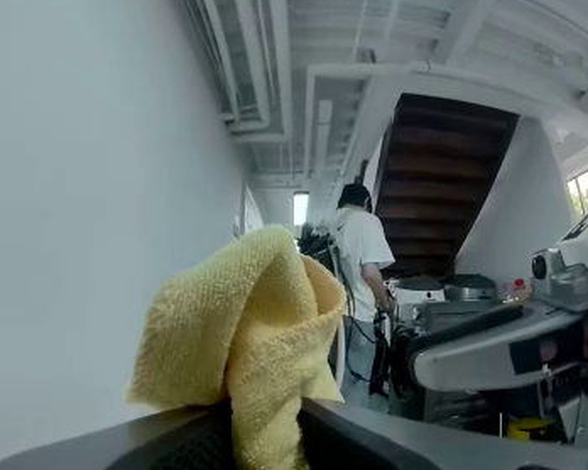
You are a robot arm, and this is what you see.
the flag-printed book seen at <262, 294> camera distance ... flag-printed book not visible
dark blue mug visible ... nope
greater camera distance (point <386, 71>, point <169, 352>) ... point <386, 71>
